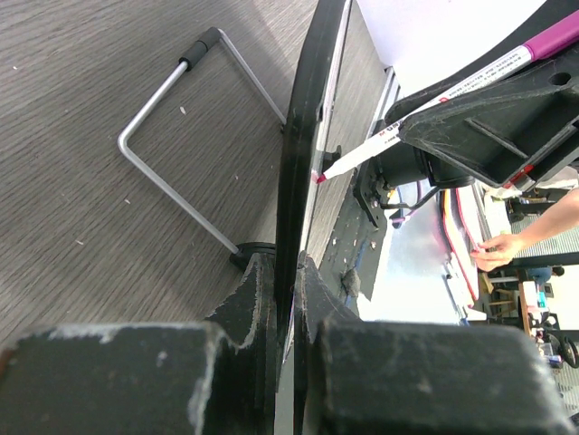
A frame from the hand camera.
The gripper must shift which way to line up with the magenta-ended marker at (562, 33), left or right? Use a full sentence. With respect to the fingers, the magenta-ended marker at (562, 33) is located on the right.
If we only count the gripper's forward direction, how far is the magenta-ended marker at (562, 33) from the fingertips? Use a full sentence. Moving straight along its axis, the tool tip reaches the level of the magenta-ended marker at (562, 33) after 0.107 meters.
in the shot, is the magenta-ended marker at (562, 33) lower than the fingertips No.
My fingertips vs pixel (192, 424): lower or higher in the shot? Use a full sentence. The fingertips are higher in the shot.
